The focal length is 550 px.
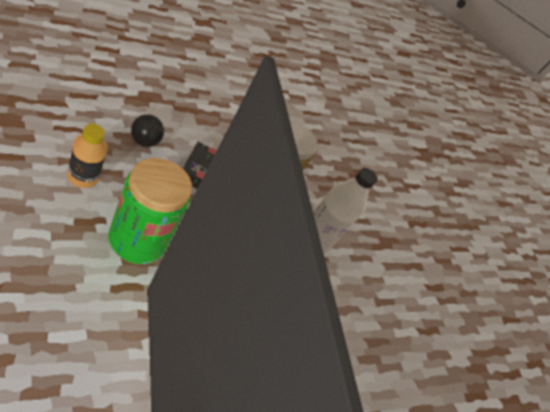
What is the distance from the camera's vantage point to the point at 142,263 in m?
0.782

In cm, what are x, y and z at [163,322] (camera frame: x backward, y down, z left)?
(-56.9, 12.3, 11.8)

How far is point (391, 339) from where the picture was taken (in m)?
0.906

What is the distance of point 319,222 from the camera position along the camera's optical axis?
0.876 metres

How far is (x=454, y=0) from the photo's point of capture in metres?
1.753

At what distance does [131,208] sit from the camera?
70.1cm

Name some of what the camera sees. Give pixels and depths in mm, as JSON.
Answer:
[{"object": "ball", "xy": [147, 131], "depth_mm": 890}, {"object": "bottle", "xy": [343, 207], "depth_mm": 838}, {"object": "jar", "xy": [150, 210], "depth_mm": 694}]

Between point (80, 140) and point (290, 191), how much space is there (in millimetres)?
525

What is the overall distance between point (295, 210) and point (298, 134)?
56.1 centimetres

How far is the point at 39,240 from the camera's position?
742mm

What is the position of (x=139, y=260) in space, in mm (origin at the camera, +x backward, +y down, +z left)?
(-774, 79, 195)

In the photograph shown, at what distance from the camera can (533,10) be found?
65.96 inches

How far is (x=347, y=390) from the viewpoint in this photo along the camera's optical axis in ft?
0.864

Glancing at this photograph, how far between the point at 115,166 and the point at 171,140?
127mm

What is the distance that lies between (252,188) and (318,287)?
4.73 inches
